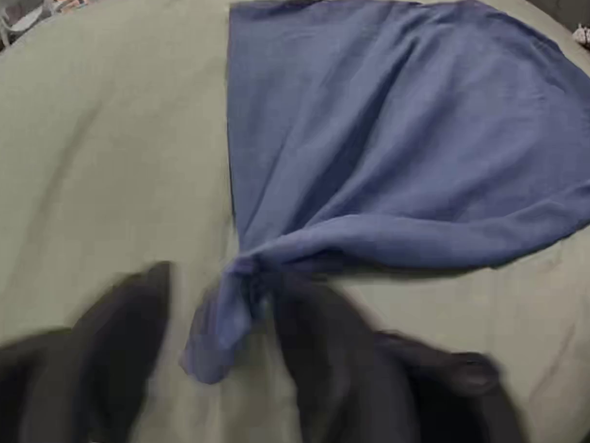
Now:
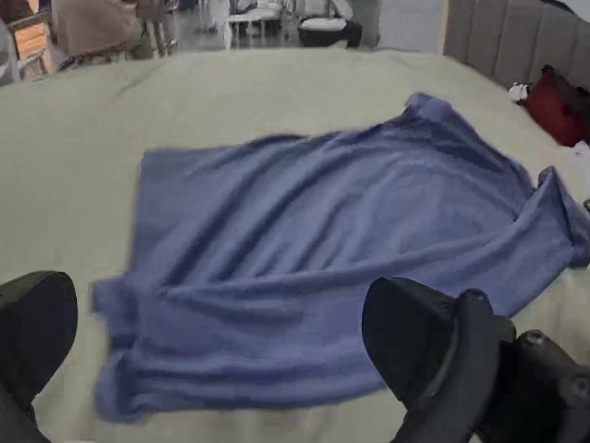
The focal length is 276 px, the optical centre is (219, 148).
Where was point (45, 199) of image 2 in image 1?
[100, 92]
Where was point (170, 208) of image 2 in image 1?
[259, 84]
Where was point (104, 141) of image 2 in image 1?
[165, 37]
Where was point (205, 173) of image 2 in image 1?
[292, 53]
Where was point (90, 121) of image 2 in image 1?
[146, 24]
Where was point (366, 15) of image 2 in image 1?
out of view
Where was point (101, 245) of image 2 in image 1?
[175, 125]
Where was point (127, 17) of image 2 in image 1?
out of view
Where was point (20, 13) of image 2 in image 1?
out of view
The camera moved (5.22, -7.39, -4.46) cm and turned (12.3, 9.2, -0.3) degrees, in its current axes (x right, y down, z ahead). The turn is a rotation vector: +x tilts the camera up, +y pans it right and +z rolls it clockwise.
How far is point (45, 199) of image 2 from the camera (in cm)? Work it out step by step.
Match in image 1: (100, 92)
Lens distortion: too large to triangulate
Depth: about 33.2 cm
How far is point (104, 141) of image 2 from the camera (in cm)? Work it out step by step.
Match in image 1: (165, 37)
Lens distortion: too large to triangulate
Depth: about 45.5 cm
